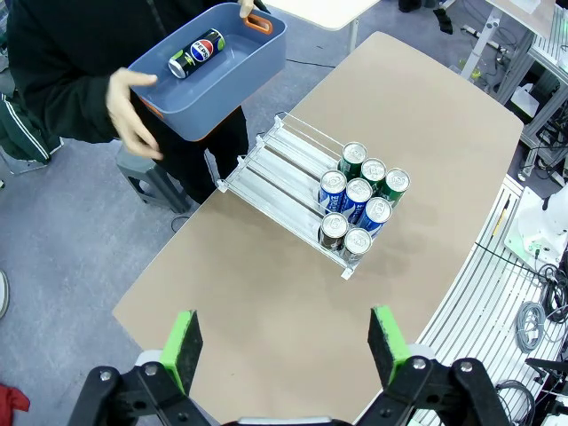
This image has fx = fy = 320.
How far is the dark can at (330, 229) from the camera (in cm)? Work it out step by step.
Physical span ≈ 4.7 cm
Edge pixels: (321, 226), (344, 234)
Span in pixels = √((344 − 321)² + (234 − 226)²) = 24 px
Distance = focal length × physical span / span in pixels = 320 × 4.7 / 24 = 62.7 cm
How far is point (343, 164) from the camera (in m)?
0.659
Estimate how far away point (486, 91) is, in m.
1.916
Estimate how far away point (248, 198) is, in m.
0.760
